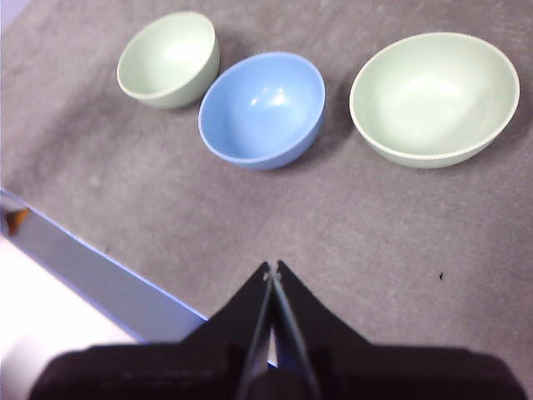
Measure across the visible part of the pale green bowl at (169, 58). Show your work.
Actual span ≈ 13.1 cm
Opposite edges: (118, 60), (219, 60)
Span in the image = 219 - 118 = 101 px
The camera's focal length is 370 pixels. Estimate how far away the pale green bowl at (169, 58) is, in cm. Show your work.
Distance = focal length · actual span / span in the image = 370 · 13.1 / 101 = 48.0 cm
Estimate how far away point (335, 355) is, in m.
0.057
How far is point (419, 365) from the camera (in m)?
0.055
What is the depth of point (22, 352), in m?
0.414
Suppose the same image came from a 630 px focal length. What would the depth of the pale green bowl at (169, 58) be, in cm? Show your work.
Distance = focal length · actual span / span in the image = 630 · 13.1 / 101 = 81.7 cm
